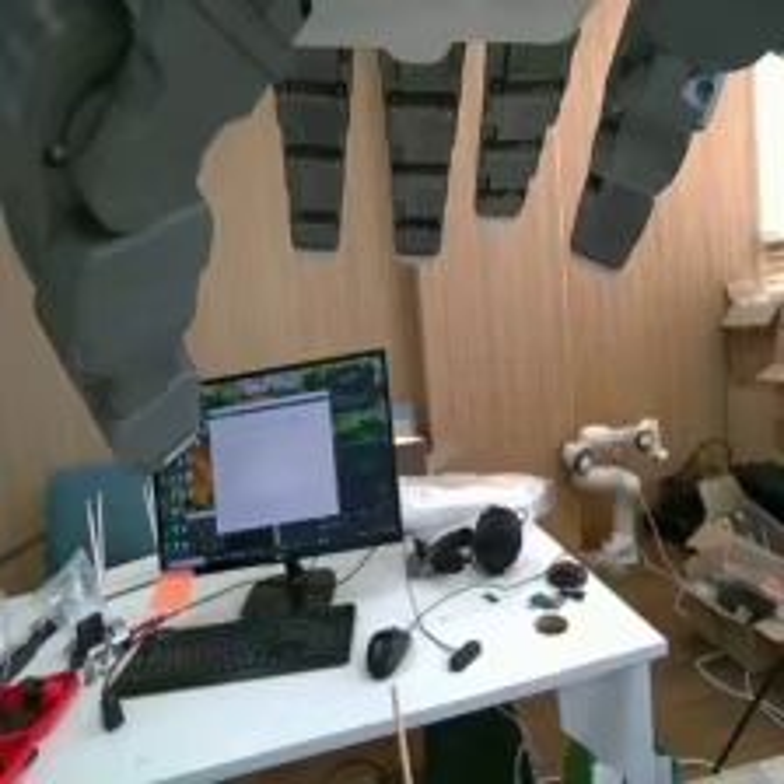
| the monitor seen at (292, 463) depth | 42.0 inches. |
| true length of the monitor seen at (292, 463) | 21.1 inches. |
